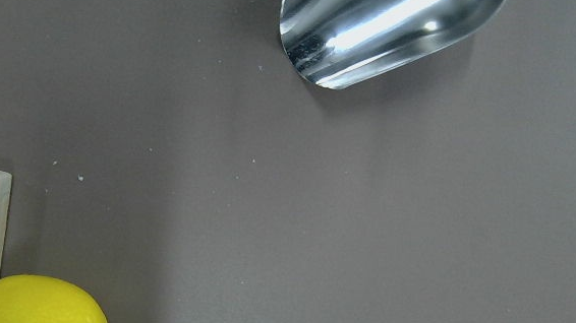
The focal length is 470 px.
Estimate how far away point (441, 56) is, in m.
0.32
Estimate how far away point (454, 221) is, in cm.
33.5
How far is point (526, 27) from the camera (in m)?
0.32
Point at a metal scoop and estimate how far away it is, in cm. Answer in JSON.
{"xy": [352, 23], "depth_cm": 29.8}
